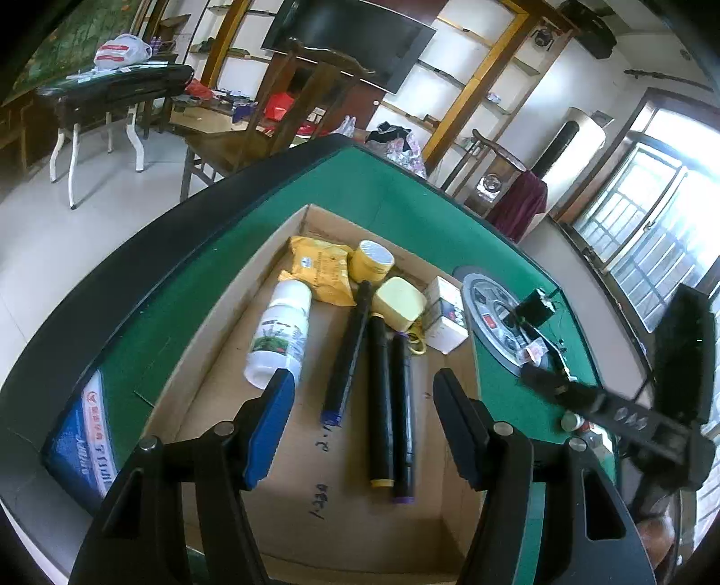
Compared with the green table at (396, 197), is the white carton at (448, 314) closer to the camera? Write 1 for yes and 0 for no.

1

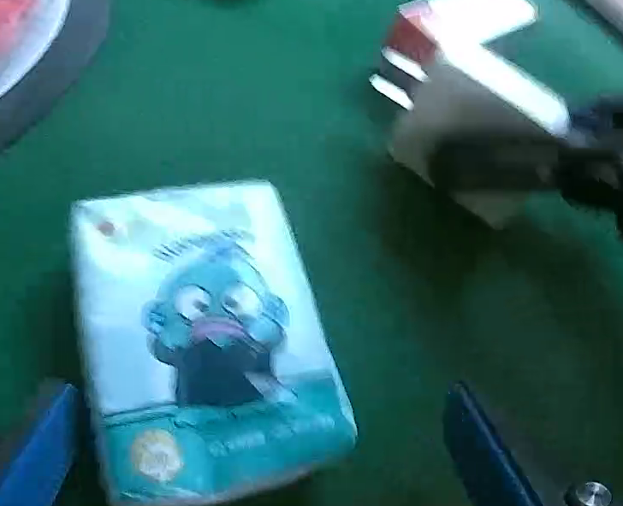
Compared with the spot at pixel (13, 403), is the spot at pixel (160, 64) closer to the camera? Write 1 for yes and 0 for no.

0

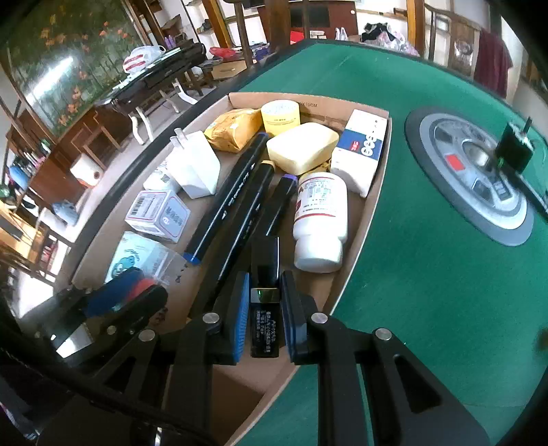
Compared with the white pill bottle at (320, 219), is the black markers at (234, 193) closer to the camera? Write 1 for yes and 0 for no.

0

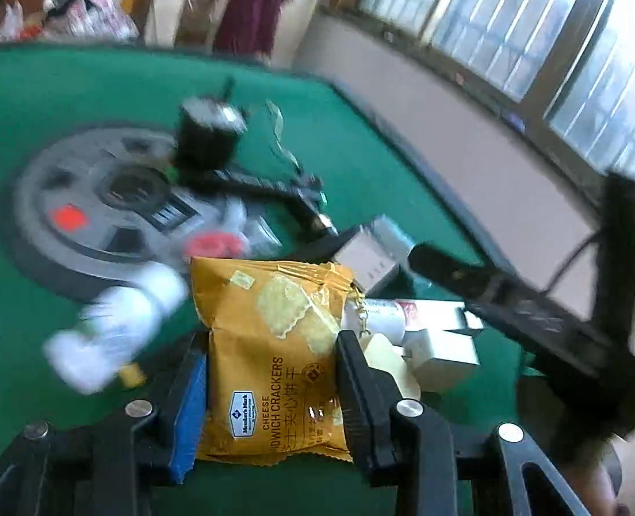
Compared with the yellow cheese cracker packet at (269, 313), is the grey round panel at (85, 202) closer to the camera? Write 1 for yes and 0 for no.

0

